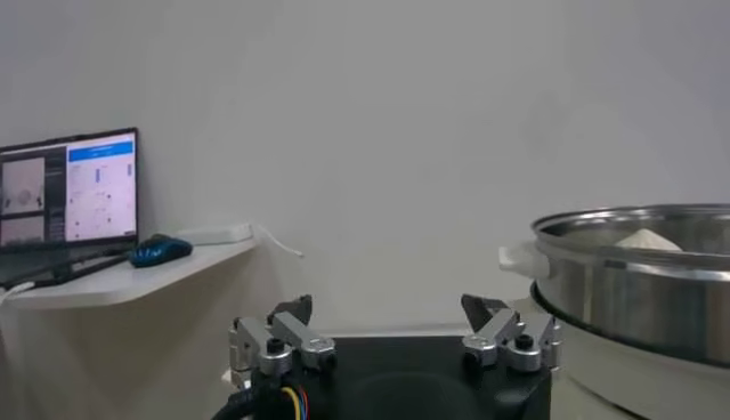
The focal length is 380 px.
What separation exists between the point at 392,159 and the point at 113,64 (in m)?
0.62

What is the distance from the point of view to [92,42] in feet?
2.58

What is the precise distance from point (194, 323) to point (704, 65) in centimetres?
105.1

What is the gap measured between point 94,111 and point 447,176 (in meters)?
0.76

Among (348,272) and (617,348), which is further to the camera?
(348,272)

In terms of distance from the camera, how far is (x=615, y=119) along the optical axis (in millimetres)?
622

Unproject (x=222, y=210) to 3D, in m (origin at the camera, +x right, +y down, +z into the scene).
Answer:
(-0.292, -0.011, 0.771)

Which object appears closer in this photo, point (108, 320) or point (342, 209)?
point (342, 209)

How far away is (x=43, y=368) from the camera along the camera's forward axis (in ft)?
3.02

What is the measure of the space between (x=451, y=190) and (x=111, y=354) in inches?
33.91

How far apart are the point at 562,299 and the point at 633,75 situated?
49.1cm

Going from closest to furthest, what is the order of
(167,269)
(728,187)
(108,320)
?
(167,269), (728,187), (108,320)

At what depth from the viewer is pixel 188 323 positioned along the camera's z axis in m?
0.82

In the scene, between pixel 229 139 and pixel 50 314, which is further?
pixel 50 314

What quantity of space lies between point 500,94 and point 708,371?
0.52 metres

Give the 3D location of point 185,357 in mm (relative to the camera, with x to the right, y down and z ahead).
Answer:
(-403, 317, 838)

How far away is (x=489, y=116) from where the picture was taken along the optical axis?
0.66 m

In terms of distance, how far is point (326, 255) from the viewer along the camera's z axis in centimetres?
74.5

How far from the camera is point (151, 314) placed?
839 millimetres

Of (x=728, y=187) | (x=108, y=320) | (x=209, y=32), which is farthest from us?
(x=108, y=320)

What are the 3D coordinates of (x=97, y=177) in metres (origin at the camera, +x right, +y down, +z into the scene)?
(-0.564, -0.081, 0.786)

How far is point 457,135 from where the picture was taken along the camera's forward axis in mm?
672

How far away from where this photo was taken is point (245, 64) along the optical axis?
2.389 ft
